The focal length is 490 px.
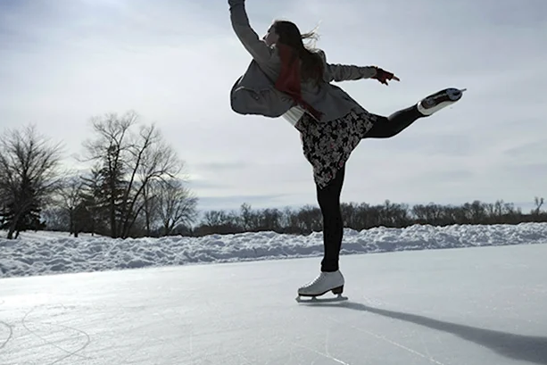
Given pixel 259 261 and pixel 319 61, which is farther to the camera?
pixel 259 261

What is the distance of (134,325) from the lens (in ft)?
7.55

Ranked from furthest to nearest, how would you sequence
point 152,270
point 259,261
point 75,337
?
point 259,261 > point 152,270 > point 75,337

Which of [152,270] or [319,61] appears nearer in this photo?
[319,61]

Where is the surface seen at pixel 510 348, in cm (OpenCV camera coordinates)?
(72, 50, 144)

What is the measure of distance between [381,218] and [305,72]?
25512 millimetres

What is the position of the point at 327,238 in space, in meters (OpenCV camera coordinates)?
(0.31, 0.31, 2.76)

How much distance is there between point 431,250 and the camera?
26.4ft

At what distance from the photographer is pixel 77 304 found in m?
3.15

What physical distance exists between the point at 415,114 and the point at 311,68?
0.64 m

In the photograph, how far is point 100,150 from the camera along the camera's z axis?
26923 mm

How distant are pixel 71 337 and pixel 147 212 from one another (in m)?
27.4

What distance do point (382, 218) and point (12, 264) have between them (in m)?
22.5

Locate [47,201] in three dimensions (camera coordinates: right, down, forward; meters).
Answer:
(-10.93, 0.81, 25.89)

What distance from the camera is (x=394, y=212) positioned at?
2921 cm

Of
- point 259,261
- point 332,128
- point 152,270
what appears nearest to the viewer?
point 332,128

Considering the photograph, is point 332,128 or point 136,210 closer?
point 332,128

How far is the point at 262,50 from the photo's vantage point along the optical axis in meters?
2.62

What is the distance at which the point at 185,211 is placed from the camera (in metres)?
36.0

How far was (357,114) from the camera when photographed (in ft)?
9.02

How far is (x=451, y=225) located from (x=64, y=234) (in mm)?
26015

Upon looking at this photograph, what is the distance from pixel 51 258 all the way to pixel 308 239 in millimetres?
4681

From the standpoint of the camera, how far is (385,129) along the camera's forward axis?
2750mm
